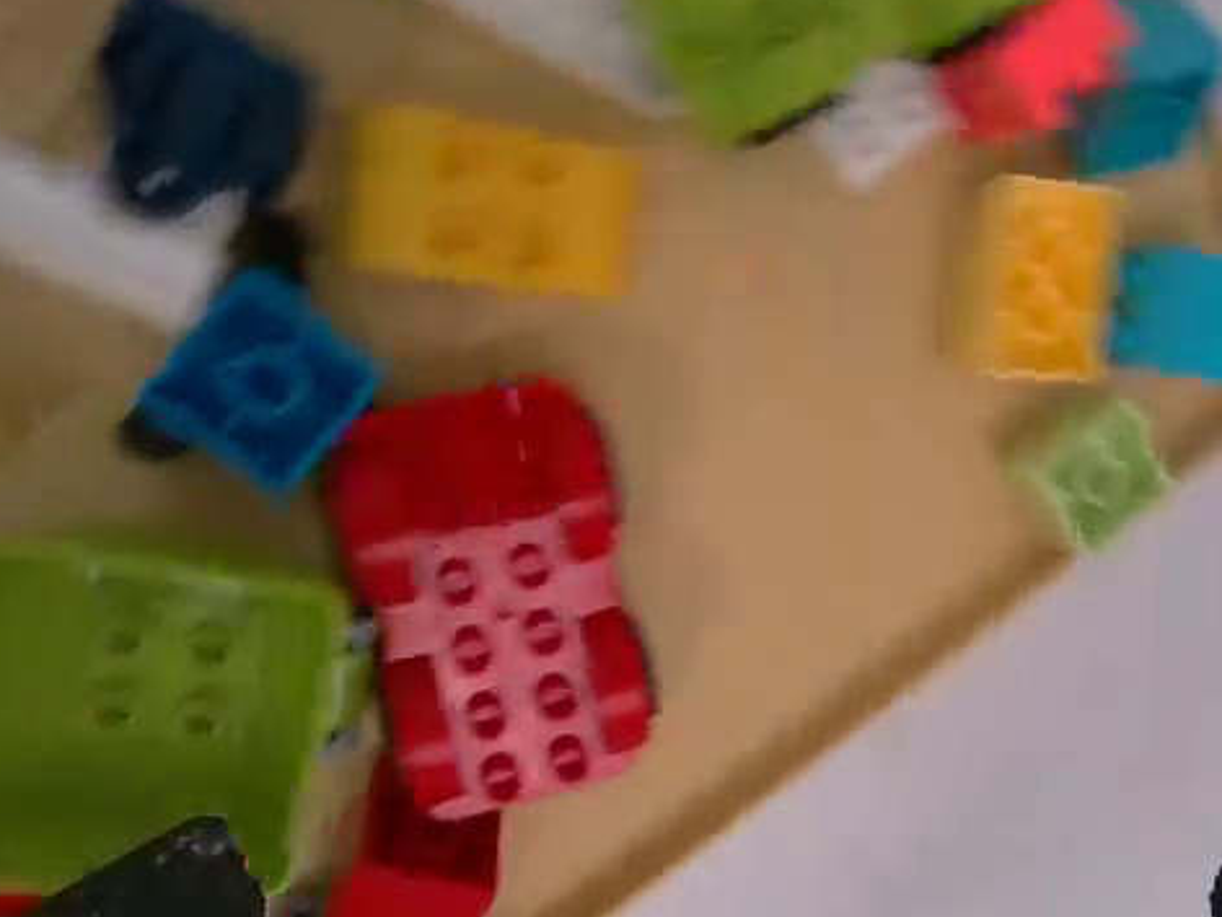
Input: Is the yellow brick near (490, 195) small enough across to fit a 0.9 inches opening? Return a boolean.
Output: False
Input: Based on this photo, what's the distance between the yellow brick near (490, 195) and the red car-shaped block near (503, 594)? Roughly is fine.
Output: 3 inches.
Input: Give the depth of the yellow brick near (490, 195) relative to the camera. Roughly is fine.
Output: 8 inches.
